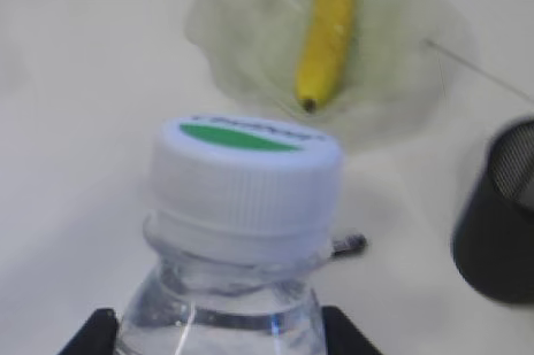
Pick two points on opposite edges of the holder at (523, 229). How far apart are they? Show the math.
True size ≈ 12.8 cm
Edge pixels: (517, 120), (517, 305)
Apparent size = 305 - 120 = 185 px
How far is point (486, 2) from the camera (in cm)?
56.6
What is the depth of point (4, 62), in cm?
58.9
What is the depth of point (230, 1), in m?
0.571
